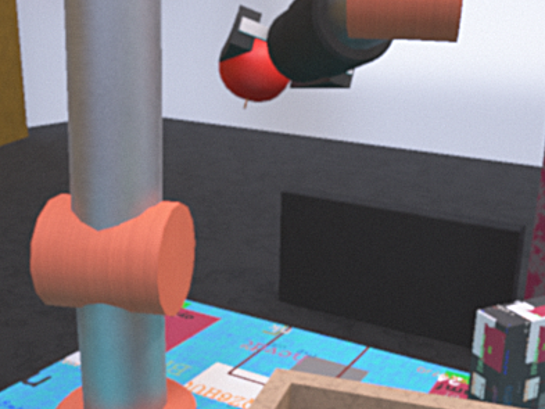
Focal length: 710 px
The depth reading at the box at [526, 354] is 451 mm.
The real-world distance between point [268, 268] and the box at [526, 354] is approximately 2248 mm.
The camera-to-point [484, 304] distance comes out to 2002 mm.
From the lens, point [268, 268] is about 2688 mm away.
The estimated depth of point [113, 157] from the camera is 383 mm.
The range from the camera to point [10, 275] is 2585 mm.
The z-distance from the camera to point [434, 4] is 429 mm.
